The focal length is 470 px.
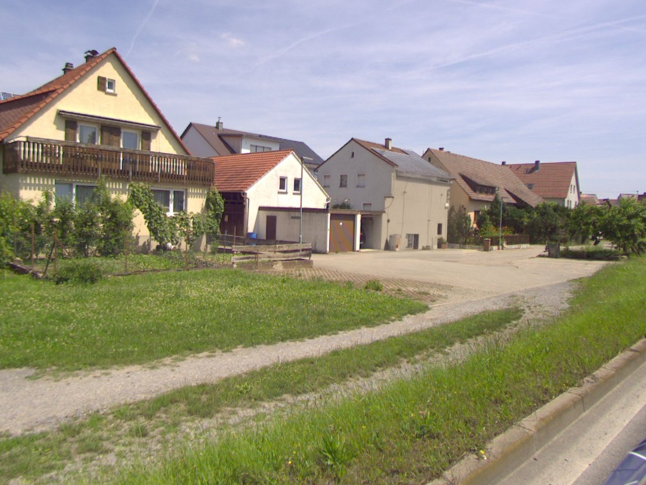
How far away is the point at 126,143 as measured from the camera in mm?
22015

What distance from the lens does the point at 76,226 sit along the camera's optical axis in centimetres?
1648

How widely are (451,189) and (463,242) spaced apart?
19144mm

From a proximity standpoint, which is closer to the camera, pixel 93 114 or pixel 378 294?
pixel 378 294

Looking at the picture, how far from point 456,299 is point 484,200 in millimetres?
48876

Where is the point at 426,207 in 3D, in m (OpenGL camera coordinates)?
(10.10, 3.34, -47.71)

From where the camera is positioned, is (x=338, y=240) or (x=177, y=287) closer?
(x=177, y=287)

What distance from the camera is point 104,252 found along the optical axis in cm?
1796

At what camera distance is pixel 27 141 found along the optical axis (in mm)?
16319

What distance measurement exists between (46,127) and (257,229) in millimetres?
14741

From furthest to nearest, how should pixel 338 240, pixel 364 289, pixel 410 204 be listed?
pixel 410 204, pixel 338 240, pixel 364 289

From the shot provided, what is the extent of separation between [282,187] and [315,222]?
661cm

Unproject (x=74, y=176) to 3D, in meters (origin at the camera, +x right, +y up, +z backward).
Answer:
(-10.17, 2.60, -18.04)

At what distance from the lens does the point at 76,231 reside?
16.7m

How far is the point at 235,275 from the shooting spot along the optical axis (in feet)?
43.7

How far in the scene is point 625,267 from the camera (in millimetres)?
20387

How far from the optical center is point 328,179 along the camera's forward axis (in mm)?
47610

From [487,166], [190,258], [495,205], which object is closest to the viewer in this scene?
[190,258]

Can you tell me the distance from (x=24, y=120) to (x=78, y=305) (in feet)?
46.3

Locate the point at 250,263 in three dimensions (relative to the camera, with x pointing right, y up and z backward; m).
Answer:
(-2.54, -0.70, -16.23)

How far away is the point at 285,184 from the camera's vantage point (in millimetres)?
32627

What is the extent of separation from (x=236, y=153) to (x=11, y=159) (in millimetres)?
21062

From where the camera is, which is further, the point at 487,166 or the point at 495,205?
the point at 487,166
